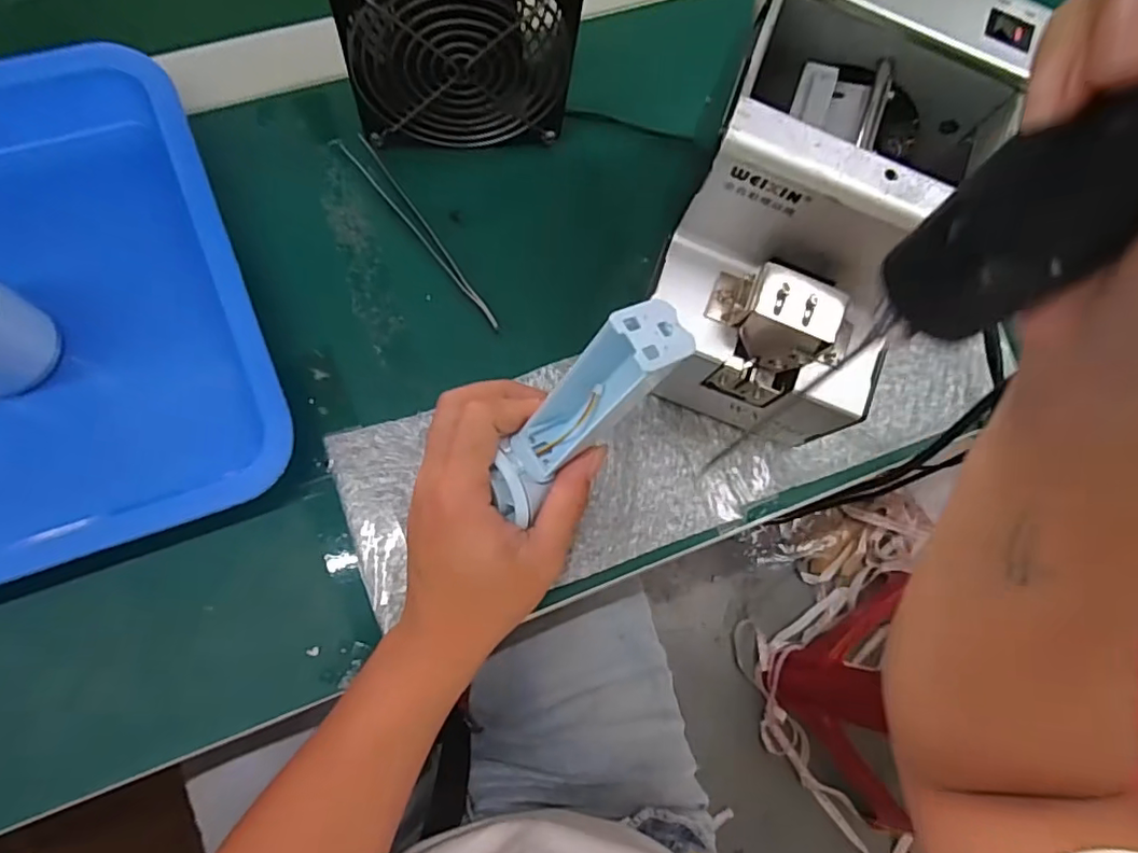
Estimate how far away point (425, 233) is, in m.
0.363
